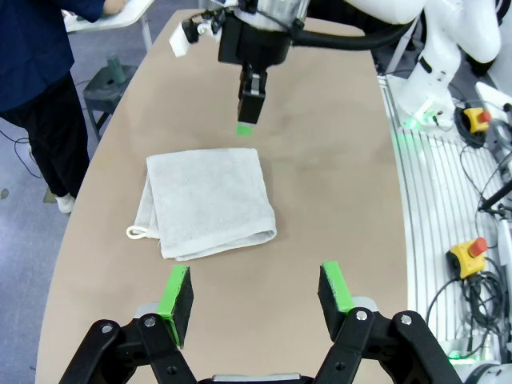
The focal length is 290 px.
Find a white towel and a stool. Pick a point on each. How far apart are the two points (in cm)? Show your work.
White towel: pixel (205, 204), depth: about 47.0 cm
Stool: pixel (102, 94), depth: about 121.1 cm
Difference in the image plane: about 83.4 cm
Depth difference = 121.1 - 47.0 = 74.1 cm
Straight-line distance = sqrt(difference in the image plane^2 + depth difference^2) = sqrt(83.4^2 + 74.1^2) = 111.6 cm
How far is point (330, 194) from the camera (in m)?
0.497
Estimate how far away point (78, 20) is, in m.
0.775
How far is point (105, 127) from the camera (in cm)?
152.7
